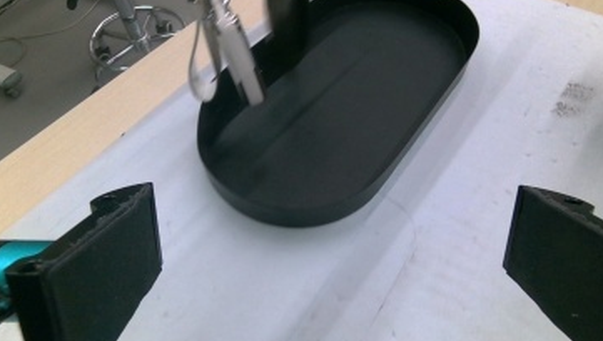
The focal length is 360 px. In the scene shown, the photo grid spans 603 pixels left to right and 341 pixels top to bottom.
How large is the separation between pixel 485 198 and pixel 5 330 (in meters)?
0.328

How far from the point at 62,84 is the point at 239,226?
1.295m

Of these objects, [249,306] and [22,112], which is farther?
[22,112]

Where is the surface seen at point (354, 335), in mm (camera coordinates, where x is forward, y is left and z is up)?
(214, -32, -98)

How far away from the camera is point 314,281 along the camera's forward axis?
23.2cm

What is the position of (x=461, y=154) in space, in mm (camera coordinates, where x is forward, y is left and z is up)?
(288, -126, 12)

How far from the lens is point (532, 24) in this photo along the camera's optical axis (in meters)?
0.380

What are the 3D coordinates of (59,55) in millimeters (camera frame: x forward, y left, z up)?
(1314, 887, 419)

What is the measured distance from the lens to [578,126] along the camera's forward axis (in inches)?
11.96

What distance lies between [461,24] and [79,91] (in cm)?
125.6

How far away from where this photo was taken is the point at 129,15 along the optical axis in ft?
3.593

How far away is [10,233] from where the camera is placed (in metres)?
0.250

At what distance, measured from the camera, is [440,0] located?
0.366 meters

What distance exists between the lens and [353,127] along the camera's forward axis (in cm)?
30.0

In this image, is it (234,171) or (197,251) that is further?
(234,171)

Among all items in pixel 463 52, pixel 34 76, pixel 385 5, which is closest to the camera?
pixel 463 52

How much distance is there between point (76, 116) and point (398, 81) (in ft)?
0.989

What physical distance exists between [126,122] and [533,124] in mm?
357

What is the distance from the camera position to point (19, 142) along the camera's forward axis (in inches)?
43.11

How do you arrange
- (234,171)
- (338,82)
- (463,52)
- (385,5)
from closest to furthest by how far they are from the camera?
(234,171), (338,82), (463,52), (385,5)

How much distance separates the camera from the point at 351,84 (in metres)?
0.328

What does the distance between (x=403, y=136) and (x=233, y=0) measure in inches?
10.88

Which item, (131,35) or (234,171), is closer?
(234,171)
